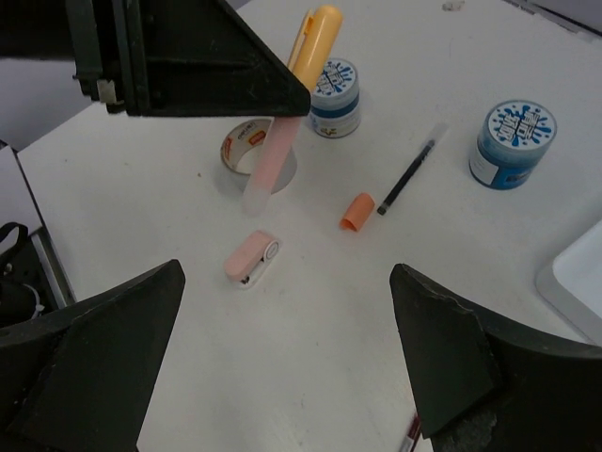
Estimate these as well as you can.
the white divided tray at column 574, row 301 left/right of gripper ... right
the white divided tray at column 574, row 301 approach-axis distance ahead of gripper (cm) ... 7
